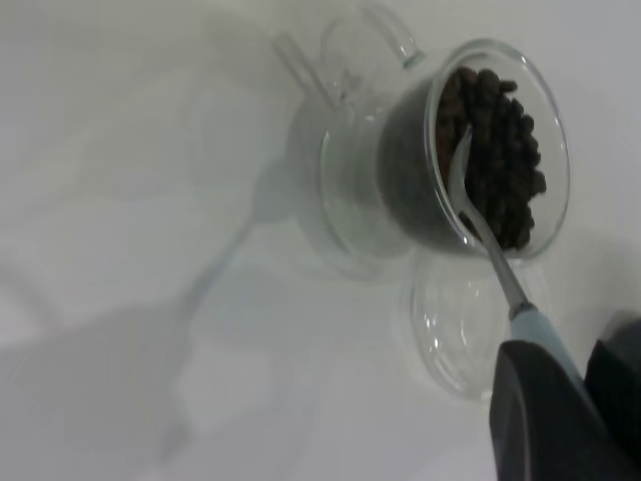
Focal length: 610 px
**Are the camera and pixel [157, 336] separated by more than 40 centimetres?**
No.

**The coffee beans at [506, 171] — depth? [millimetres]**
255 millimetres.

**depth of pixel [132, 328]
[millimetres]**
230 millimetres.

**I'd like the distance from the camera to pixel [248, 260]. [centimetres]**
26.2 centimetres.

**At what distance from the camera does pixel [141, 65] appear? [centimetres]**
24.3 centimetres.

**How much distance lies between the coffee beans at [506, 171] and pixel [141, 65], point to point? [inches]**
6.0 inches.

